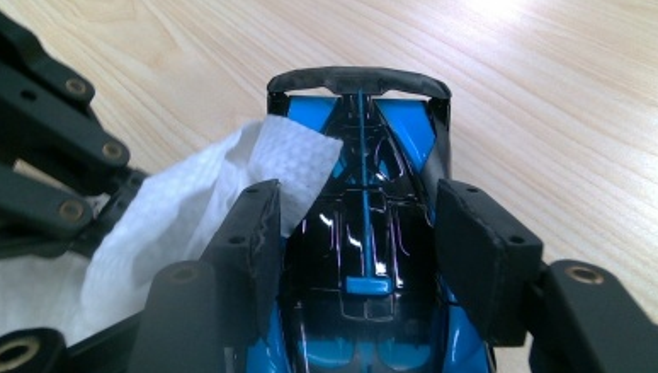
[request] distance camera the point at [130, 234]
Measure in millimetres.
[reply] Estimated at 94 millimetres.
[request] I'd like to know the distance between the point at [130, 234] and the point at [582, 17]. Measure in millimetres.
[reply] Approximately 272 millimetres.
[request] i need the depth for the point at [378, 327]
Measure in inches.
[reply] Approximately 3.2 inches.
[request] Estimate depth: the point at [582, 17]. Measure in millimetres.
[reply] I'd estimate 227 millimetres.
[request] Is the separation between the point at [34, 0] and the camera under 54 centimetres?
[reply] Yes
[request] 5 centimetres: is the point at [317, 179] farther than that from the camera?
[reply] Yes
